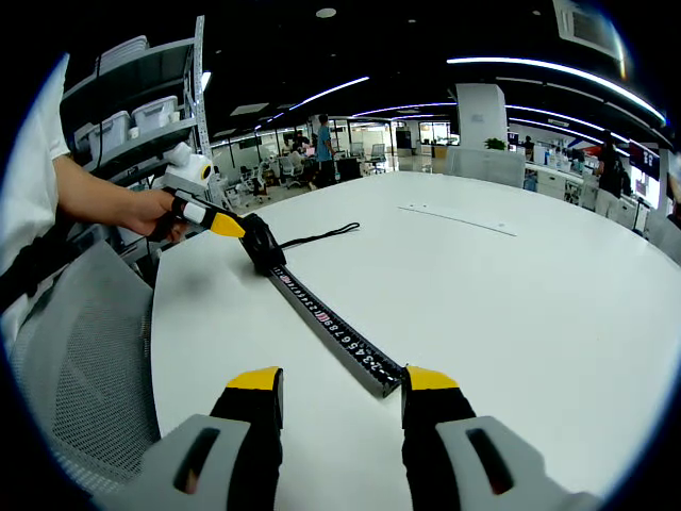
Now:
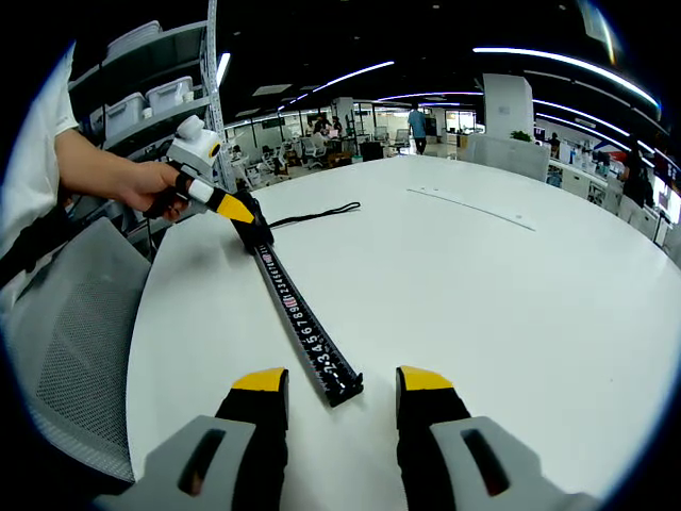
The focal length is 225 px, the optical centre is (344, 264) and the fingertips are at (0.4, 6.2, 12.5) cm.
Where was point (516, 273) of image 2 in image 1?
[507, 275]
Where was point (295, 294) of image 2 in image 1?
[323, 309]
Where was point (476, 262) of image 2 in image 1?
[471, 270]
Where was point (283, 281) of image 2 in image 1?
[309, 299]
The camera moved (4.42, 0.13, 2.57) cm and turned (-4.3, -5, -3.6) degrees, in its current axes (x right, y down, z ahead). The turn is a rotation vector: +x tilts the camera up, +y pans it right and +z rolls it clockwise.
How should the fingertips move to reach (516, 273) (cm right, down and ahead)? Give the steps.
Match in image 1: (507, 275)
Lens distortion: too large to triangulate
Depth ≈ 20.5 cm
Right of the camera ≈ 19.9 cm
Down from the camera ≈ 1.0 cm
From the fingertips = (right, down, depth) − fingertips = (19.9, 1.0, 20.5) − (0.4, 6.2, 12.5) = (19.5, -5.2, 8.0) cm
If I closed now, would that point be between the fingertips? no
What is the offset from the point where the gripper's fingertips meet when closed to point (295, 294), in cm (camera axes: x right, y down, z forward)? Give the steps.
Match in image 1: (323, 309)
Lens distortion: small
With the camera's turn undone = (323, 309) rotated by (4.3, 5, 3.6) degrees = (341, 291)
Disparity in x = 341 − 295 = 46 px
Pixels from centre = 341 − 344 = -3 px
Depth = (focal length × move right − pixels from centre × move ahead) / disparity = (225 × 4.42 − (-3) × 2.57) / 46 = (994.5 − (-7.71)) / 46 = 1002.21 / 46 = 21.8 cm
Right of the camera ≈ -4.9 cm
Down from the camera ≈ 3.0 cm
From the fingertips = (right, down, depth) − fingertips = (-4.9, 3.0, 21.8) − (0.4, 6.2, 12.5) = (-5.3, -3.2, 9.3) cm
If I closed now, would that point be between the fingertips? no
